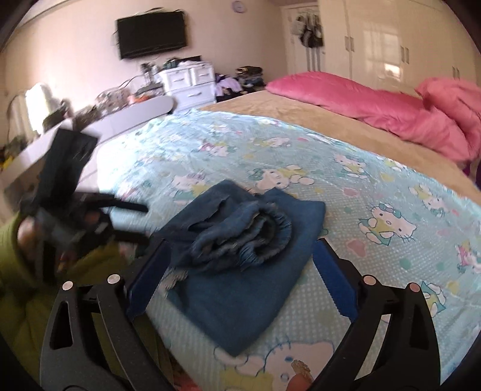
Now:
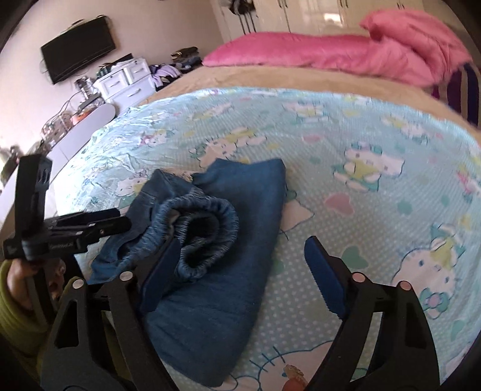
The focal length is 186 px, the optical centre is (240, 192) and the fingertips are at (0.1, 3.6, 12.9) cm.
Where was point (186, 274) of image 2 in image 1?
[249, 259]
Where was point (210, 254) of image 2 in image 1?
[264, 252]
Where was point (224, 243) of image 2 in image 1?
[275, 249]
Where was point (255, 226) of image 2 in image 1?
[295, 246]
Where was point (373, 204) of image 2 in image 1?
[381, 254]
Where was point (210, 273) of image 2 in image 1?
[258, 268]
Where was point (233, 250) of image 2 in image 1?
[276, 259]
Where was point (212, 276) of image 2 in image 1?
[256, 272]
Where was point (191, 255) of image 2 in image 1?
[256, 248]
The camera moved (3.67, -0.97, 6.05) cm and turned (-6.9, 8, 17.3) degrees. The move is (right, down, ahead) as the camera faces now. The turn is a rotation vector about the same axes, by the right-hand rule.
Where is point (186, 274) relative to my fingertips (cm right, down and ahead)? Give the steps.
In image 1: (249, 259)
Lens distortion: too large to triangulate
Depth by eye ≈ 13.6 cm
Right of the camera ≈ -4.4 cm
Down from the camera ≈ 6.6 cm
Offset = (right, down, depth) - fingertips = (-4.4, 6.6, 13.6) - (0.1, 3.6, 12.9) = (-4.5, 3.0, 0.7) cm
Is that point where the fingertips would close? no
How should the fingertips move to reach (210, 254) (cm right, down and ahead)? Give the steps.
In image 1: (264, 252)
Lens distortion: too large to triangulate
Depth by eye ≈ 15.0 cm
Right of the camera ≈ -2.6 cm
Down from the camera ≈ 5.3 cm
Offset = (right, down, depth) - fingertips = (-2.6, 5.3, 15.0) - (0.1, 3.6, 12.9) = (-2.7, 1.7, 2.1) cm
Is that point where the fingertips would close? no
